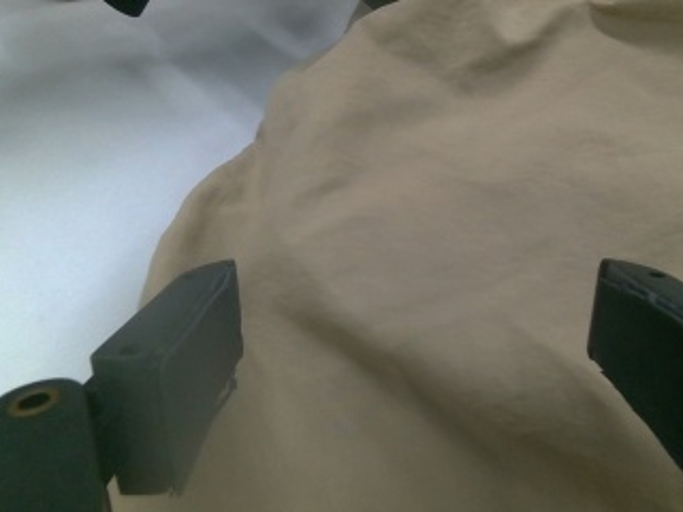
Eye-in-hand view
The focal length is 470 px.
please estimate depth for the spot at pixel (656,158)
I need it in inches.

Depth: 7 in.

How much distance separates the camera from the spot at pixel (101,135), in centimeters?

Approximately 22 cm.

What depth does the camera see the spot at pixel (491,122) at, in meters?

I'd say 0.20 m.

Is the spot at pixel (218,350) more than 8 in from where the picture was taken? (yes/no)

No

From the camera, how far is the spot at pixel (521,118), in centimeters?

Estimated at 20 cm.

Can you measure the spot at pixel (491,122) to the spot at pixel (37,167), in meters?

About 0.20 m, straight-line.

